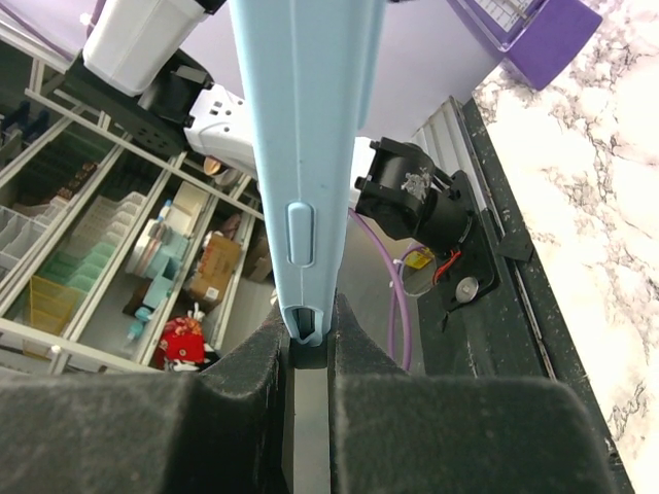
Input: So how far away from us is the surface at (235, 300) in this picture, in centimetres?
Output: around 271.6 centimetres
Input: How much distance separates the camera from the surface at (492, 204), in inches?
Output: around 18.4 inches
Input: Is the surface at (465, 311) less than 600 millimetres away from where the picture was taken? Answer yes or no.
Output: yes
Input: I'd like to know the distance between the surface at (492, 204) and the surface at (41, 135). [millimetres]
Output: around 2615 millimetres
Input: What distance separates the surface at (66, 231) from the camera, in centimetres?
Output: around 201.5 centimetres
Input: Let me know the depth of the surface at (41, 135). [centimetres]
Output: around 224.9 centimetres
